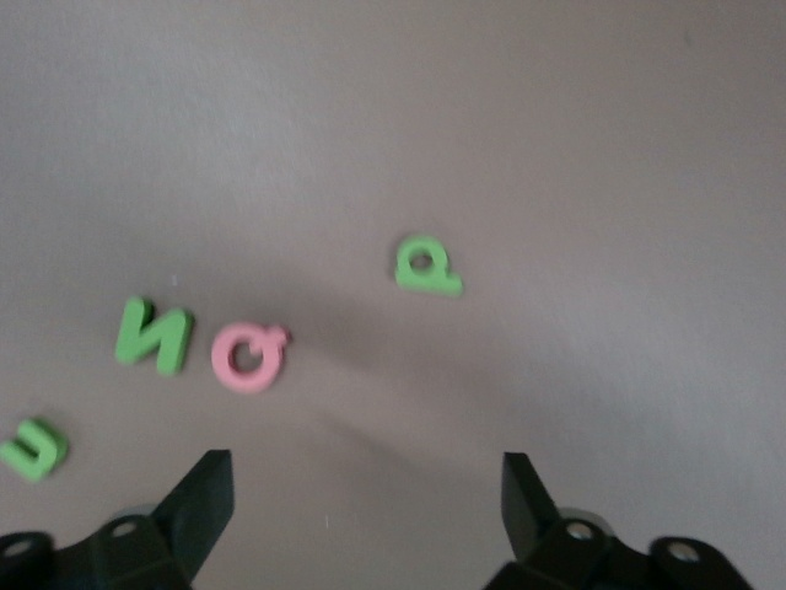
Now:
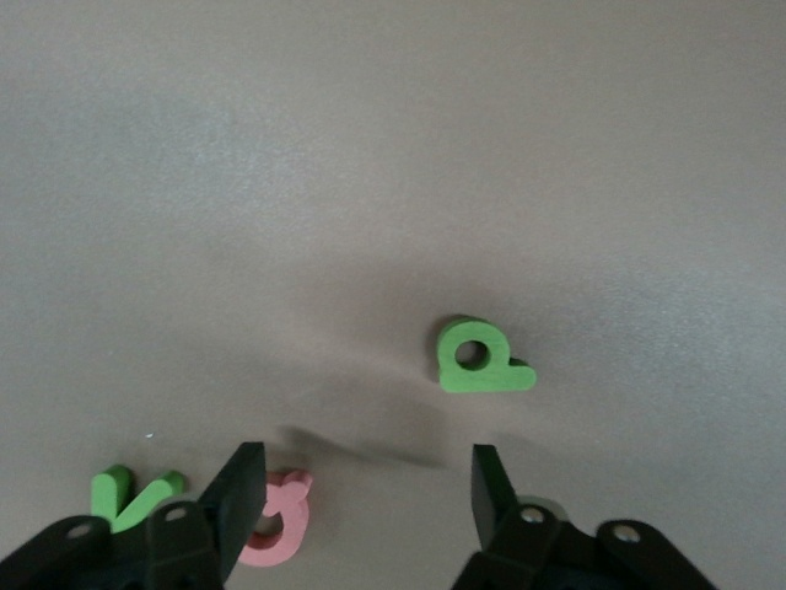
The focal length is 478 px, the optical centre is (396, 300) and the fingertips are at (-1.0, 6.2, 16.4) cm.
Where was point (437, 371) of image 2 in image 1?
[395, 270]
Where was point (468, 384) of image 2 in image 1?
[416, 285]
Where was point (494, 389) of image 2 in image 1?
[434, 292]
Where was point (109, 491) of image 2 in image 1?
[138, 311]
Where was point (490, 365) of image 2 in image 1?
[433, 274]
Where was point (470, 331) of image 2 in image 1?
[423, 243]
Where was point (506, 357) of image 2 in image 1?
[445, 267]
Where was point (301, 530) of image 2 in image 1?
[276, 370]
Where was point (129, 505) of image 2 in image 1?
[151, 327]
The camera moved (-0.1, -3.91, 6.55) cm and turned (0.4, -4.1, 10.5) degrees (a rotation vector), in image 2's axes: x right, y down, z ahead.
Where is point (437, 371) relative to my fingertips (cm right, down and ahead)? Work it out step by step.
Match in image 1: (395, 270)
Lens distortion: small
With the camera's turn undone = (395, 270) rotated by (-0.4, 4.1, -10.5) degrees = (424, 271)
Disparity in y = 271 - 371 = -100 px
Pixels from centre = 271 - 300 = -29 px
Depth = (focal length * move down - pixels from centre * move ahead) / disparity = (478 * (-3.91) - (-29) * 6.55) / (-100) = (-1868.98 - (-189.95)) / (-100) = -1679.03 / (-100) = 16.8 cm
Right of the camera = (x - centre x) * depth / focal length = (437 - 396) * 16.8 / 478 = 1.4 cm
Down from the camera = (y - centre y) * depth / focal length = (371 - 300) * 16.8 / 478 = 2.5 cm
Offset = (right, down, depth) - fingertips = (1.4, 2.5, 16.8) - (-1.0, 6.2, 16.4) = (2.4, -3.7, 0.4) cm
Would closing now pinch that exact spot? no
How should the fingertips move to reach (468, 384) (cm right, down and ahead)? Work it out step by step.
Match in image 1: (416, 285)
Lens distortion: small
With the camera's turn undone = (416, 285) rotated by (-0.4, 4.1, -10.5) degrees = (447, 282)
Disparity in y = 282 - 384 = -102 px
Pixels from centre = 282 - 300 = -18 px
Depth = (focal length * move down - pixels from centre * move ahead) / disparity = (478 * (-3.91) - (-18) * 6.55) / (-102) = (-1868.98 - (-117.9)) / (-102) = -1751.08 / (-102) = 17.2 cm
Right of the camera = (x - centre x) * depth / focal length = (468 - 396) * 17.2 / 478 = 2.6 cm
Down from the camera = (y - centre y) * depth / focal length = (384 - 300) * 17.2 / 478 = 3.0 cm
Offset = (right, down, depth) - fingertips = (2.6, 3.0, 17.2) - (-1.0, 6.2, 16.4) = (3.6, -3.2, 0.8) cm
Would closing now pinch that exact spot? no
